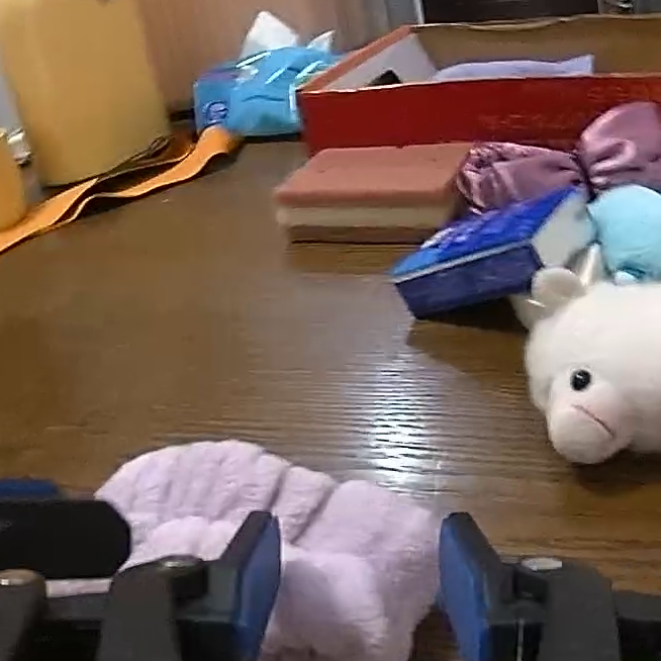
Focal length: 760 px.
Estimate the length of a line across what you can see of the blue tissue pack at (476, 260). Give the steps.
Actual size ≈ 8.6 cm
Edges: (395, 285), (591, 225)
Size in pixels = √((591 - 395)² + (285 - 225)²) = 205 px
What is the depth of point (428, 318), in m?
0.327
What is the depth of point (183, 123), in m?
0.741
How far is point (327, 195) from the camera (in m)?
0.399
